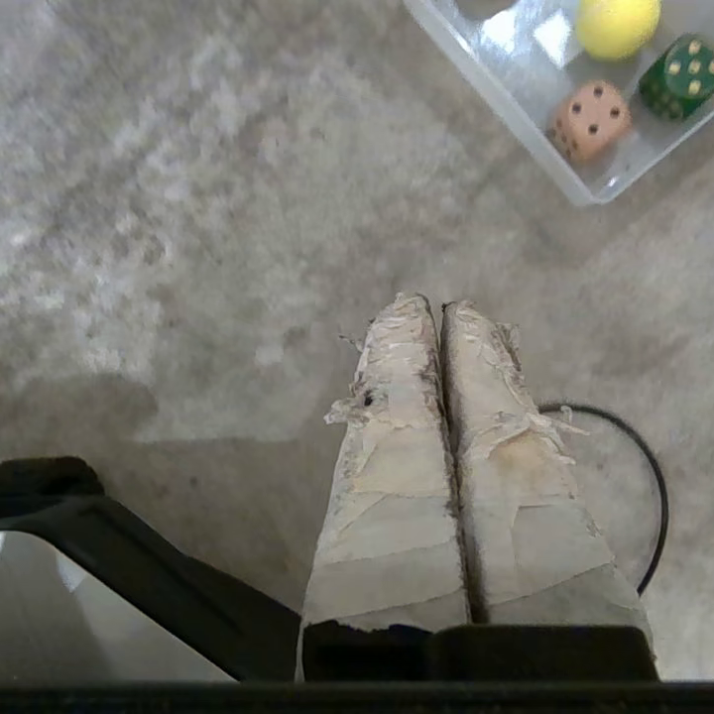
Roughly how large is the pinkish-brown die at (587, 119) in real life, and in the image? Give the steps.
Real size ~ 5.0 cm
Endpoints: (570, 95), (607, 146)
Apparent size = sqrt((607 - 570)**2 + (146 - 95)**2) = 63 px
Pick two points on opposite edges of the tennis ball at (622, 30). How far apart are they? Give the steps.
Real size ~ 6.2 cm
Endpoints: (575, 30), (654, 30)
Apparent size = 654 - 575 = 79 px
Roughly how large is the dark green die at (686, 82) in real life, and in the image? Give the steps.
Real size ~ 5.1 cm
Endpoints: (659, 58), (706, 100)
Apparent size = sqrt((706 - 659)**2 + (100 - 58)**2) = 63 px
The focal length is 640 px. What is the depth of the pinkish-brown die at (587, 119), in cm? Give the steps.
Depth = focal length * real size / apparent size = 640 * 5.0 / 63 = 50.8 cm
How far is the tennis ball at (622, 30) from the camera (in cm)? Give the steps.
Depth = focal length * real size / apparent size = 640 * 6.2 / 79 = 50.2 cm
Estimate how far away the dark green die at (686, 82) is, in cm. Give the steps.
Depth = focal length * real size / apparent size = 640 * 5.1 / 63 = 51.8 cm
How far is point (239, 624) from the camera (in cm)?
40.3
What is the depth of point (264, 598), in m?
0.555
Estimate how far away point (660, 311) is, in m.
0.561
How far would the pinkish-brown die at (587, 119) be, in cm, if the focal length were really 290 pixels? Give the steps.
Depth = focal length * real size / apparent size = 290 * 5.0 / 63 = 23.0 cm
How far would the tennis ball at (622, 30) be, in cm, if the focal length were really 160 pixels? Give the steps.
Depth = focal length * real size / apparent size = 160 * 6.2 / 79 = 12.6 cm
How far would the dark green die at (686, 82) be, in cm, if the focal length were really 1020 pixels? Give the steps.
Depth = focal length * real size / apparent size = 1020 * 5.1 / 63 = 82.6 cm
